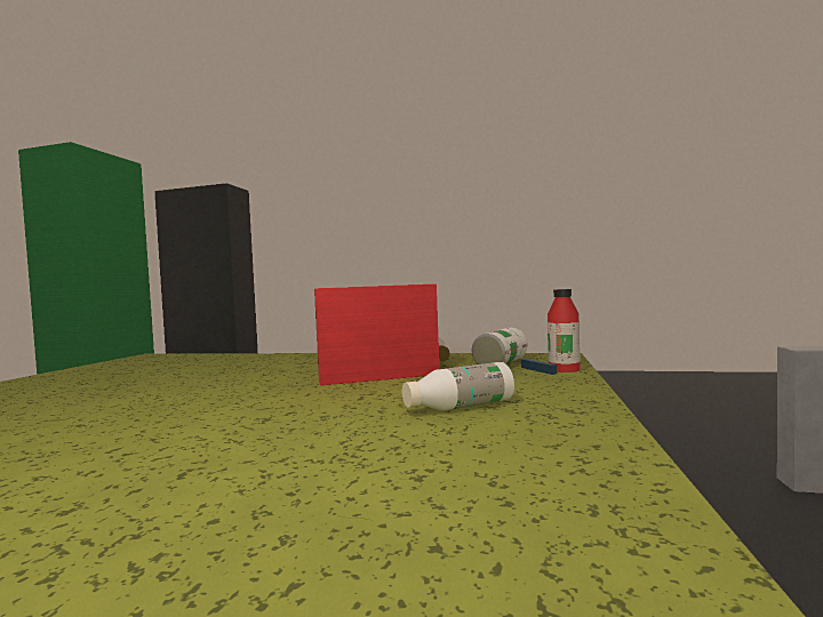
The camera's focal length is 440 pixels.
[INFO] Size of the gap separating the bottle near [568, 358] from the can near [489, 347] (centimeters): 6
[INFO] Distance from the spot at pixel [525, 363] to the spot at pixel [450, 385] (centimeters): 31
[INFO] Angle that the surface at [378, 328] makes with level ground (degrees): 90
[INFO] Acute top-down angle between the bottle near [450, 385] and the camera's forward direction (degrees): 66
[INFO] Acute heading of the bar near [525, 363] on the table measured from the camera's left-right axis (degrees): 64
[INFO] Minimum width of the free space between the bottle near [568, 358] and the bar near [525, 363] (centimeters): 1
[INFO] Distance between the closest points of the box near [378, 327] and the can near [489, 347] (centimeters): 7
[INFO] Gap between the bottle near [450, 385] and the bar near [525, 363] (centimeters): 17
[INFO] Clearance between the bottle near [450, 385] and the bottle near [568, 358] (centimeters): 20
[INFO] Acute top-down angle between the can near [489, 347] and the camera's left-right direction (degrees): 56
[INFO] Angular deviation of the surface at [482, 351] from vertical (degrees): 0
